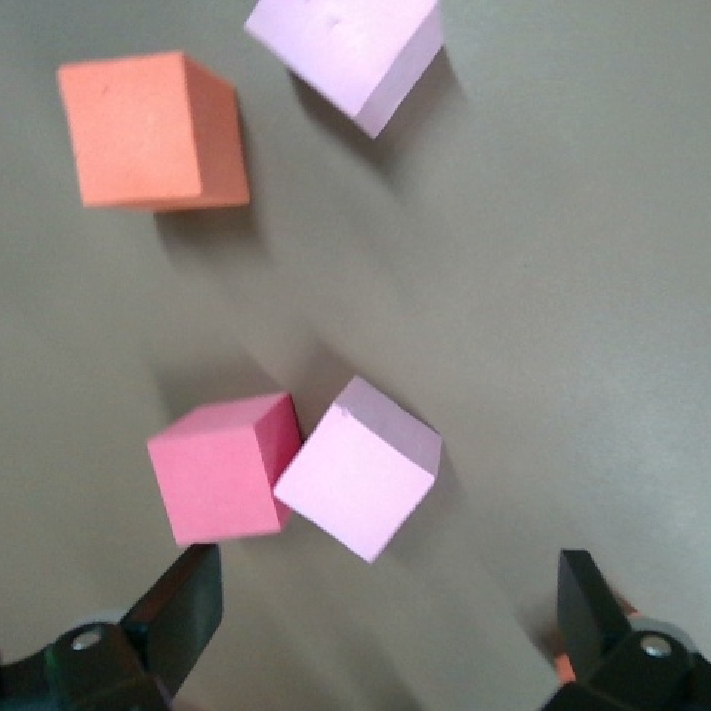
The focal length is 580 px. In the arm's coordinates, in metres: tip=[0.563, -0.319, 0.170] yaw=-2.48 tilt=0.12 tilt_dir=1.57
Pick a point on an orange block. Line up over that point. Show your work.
Orange block: pixel (153, 131)
Spot straight below the gripper: (432, 411)
Offset right in the picture ≈ -0.121 m
Offset up in the picture ≈ 0.149 m
Picture right, in the arm's axes = (cos(yaw), sin(yaw)) = (cos(-2.48), sin(-2.48)) = (-0.789, -0.614)
Picture up, in the arm's axes = (-sin(yaw), cos(yaw)) = (0.614, -0.789)
Move = offset right × picture right + offset up × picture up = -0.121 × (-0.789, -0.614) + 0.149 × (0.614, -0.789) = (0.187, -0.043) m
Target = tip + move = (0.563, -0.319) + (0.187, -0.043) = (0.750, -0.362) m
Length of the move = √(0.187² + (-0.043)²) = 0.192 m
Lined up to begin with (within 0.02 m)? 0.192 ≥ 0.02, so no
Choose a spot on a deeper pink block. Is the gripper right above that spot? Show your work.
Deeper pink block: pixel (222, 467)
Spot straight below the gripper: (432, 411)
Offset right in the picture ≈ -0.103 m
Offset up in the picture ≈ -0.014 m
Picture right, in the arm's axes = (cos(yaw), sin(yaw)) = (cos(-2.48), sin(-2.48)) = (-0.789, -0.614)
Picture up, in the arm's axes = (-sin(yaw), cos(yaw)) = (0.614, -0.789)
Move = offset right × picture right + offset up × picture up = -0.103 × (-0.789, -0.614) + (-0.014) × (0.614, -0.789) = (0.073, 0.074) m
Target = tip + move = (0.563, -0.319) + (0.073, 0.074) = (0.636, -0.245) m
Length of the move = √(0.073² + 0.074²) = 0.104 m
Lined up (within 0.02 m)? 0.104 ≥ 0.02, so no
